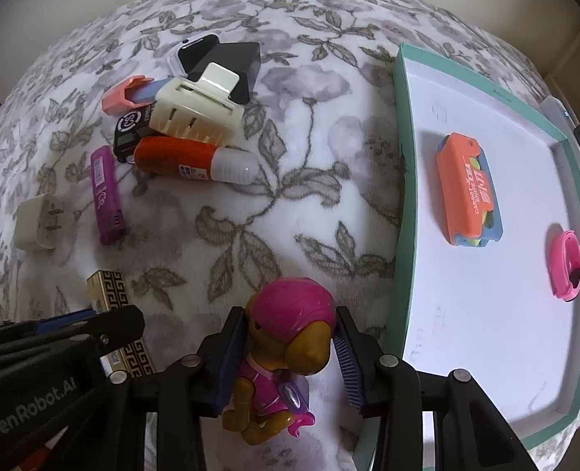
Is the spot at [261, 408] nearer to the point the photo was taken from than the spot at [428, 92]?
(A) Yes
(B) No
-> A
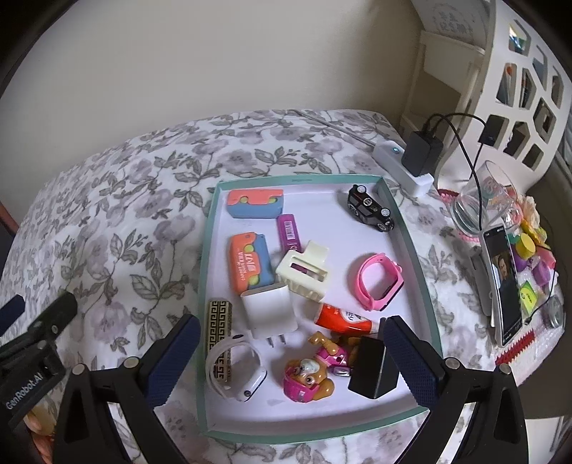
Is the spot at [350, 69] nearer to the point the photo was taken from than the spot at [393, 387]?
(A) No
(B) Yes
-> A
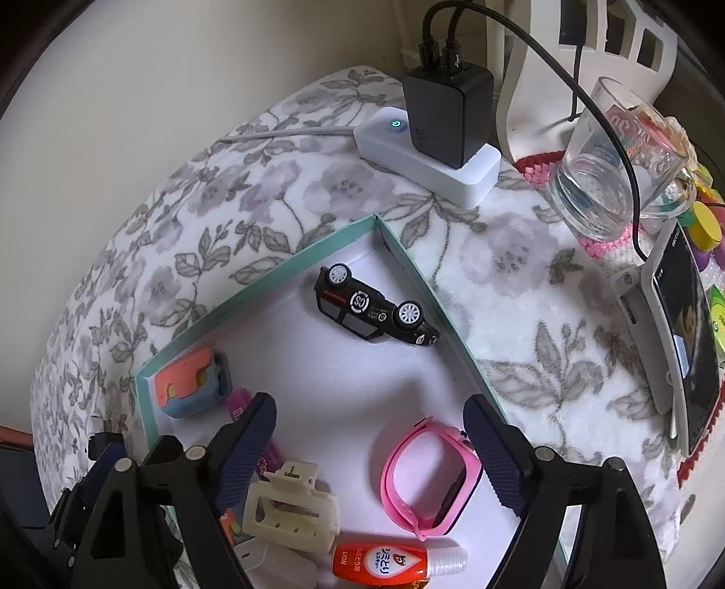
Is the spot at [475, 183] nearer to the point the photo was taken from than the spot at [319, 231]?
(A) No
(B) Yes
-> B
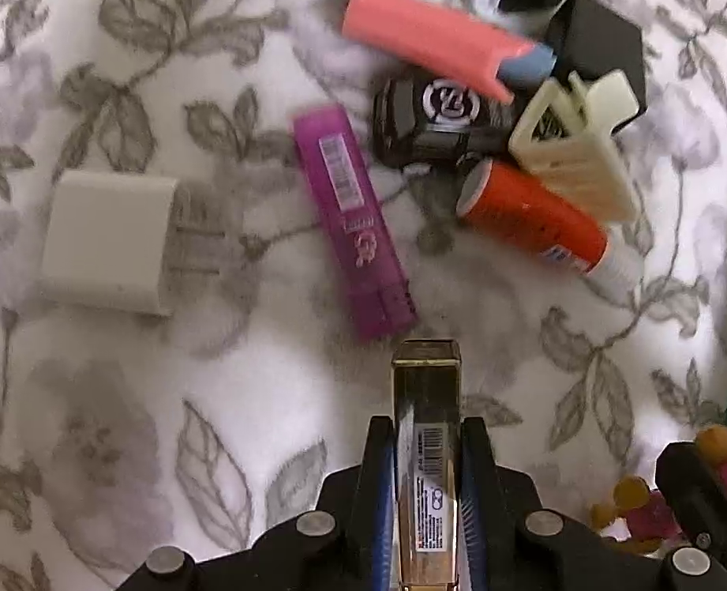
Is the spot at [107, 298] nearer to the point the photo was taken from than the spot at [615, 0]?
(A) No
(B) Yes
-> B
